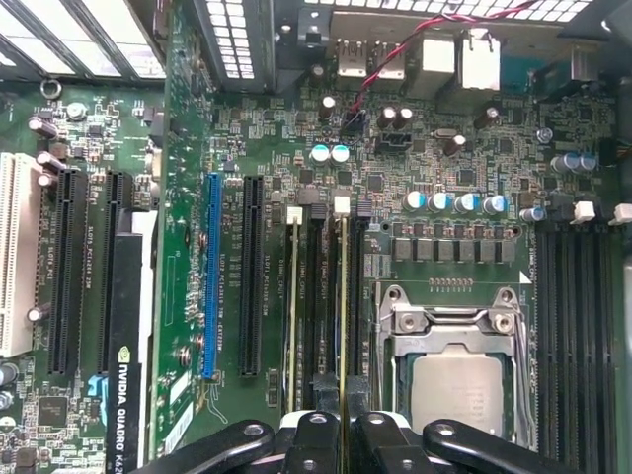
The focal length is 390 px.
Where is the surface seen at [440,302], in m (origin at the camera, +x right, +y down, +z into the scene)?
(0.061, 0.029, 0.188)

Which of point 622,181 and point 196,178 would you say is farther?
point 622,181

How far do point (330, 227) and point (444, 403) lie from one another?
3.80 inches

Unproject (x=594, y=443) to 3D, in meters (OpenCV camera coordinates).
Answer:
(0.136, 0.097, 0.188)

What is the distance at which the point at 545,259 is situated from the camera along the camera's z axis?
0.622ft

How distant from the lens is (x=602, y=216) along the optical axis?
0.598 feet

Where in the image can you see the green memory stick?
(343, 327)

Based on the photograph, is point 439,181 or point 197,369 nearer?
point 197,369

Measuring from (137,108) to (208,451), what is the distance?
157mm

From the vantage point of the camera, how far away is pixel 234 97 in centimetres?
18.7

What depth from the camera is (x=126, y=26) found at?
5.54 inches

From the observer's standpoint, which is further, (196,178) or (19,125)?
(19,125)

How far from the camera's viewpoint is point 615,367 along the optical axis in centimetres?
19.2

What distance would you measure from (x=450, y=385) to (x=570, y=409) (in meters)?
0.064

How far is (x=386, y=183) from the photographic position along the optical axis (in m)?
0.190

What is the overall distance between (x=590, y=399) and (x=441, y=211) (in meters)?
0.117

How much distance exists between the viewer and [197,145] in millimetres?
144

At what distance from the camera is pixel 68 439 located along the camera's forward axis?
172 millimetres
